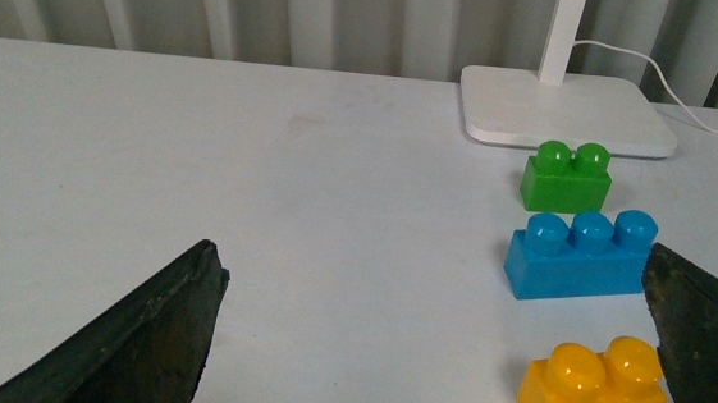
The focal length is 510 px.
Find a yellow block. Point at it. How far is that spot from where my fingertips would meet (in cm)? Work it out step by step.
Where the fingertips would meet: at (431, 257), depth: about 10.2 cm
Yellow block: at (580, 397), depth: about 23.7 cm
Forward = object depth - fingertip depth = 23.7 - 10.2 = 13.5 cm
Right of the fingertips: about 8.4 cm
Down from the fingertips: about 9.0 cm
Total distance = sqrt(forward^2 + right^2 + down^2) = sqrt(13.5^2 + 8.4^2 + 9.0^2) = 18.3 cm
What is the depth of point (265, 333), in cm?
31.8
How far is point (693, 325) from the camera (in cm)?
8.4
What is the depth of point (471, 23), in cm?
64.6
